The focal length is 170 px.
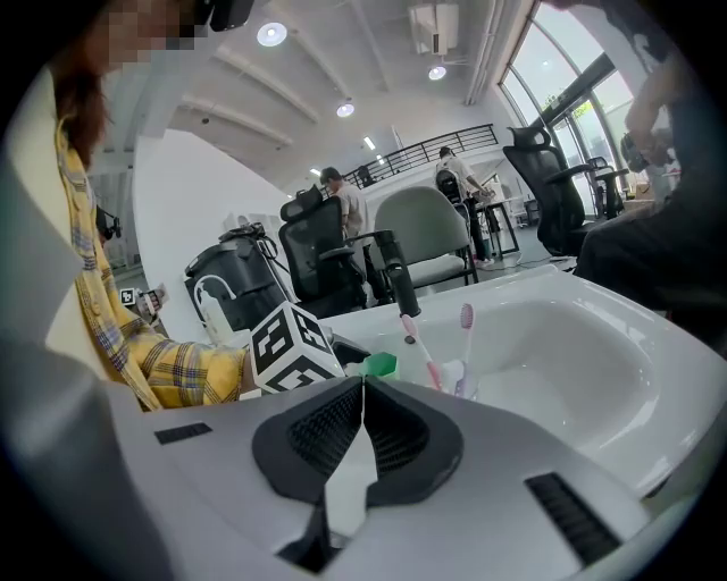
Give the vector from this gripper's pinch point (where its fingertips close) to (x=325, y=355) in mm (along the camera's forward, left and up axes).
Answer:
(55, 31, -10)

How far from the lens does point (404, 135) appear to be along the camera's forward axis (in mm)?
4391

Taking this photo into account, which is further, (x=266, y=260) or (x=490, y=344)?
(x=266, y=260)

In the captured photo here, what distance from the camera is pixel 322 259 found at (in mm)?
633

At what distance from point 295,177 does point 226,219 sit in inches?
163.03

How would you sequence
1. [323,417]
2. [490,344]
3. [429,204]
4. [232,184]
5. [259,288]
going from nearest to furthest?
[323,417], [490,344], [429,204], [259,288], [232,184]

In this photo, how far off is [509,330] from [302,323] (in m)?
0.318

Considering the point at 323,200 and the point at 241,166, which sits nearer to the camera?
the point at 323,200

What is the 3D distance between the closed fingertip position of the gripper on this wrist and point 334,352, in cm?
16.9

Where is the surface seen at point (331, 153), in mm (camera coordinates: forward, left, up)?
(4697, 1069, 4528)

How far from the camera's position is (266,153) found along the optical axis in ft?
14.127

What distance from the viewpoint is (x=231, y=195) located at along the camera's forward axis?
2.112 m

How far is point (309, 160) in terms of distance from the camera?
187.50 inches

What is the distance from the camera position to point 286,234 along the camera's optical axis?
1120mm

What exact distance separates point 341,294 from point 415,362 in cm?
55.9

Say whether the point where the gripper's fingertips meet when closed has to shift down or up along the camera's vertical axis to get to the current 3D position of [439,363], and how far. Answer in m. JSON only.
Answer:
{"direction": "down", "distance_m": 0.080}

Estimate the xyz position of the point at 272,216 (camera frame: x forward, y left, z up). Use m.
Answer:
(2.726, 1.643, 1.356)

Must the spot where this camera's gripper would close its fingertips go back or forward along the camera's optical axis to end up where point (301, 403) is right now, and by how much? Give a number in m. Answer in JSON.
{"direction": "back", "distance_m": 0.040}

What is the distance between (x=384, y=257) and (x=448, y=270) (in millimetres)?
572

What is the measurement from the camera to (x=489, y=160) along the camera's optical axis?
360.4 centimetres

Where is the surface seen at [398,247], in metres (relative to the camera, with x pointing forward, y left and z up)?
(0.318, -0.065, 0.083)

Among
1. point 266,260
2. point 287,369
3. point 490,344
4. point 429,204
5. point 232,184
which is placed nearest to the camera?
point 287,369

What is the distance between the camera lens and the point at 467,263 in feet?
2.594

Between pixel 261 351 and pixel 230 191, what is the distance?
327.1 centimetres

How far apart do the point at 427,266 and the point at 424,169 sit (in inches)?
199.92

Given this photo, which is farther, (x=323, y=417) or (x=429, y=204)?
(x=429, y=204)

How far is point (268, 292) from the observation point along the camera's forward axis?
1034 mm
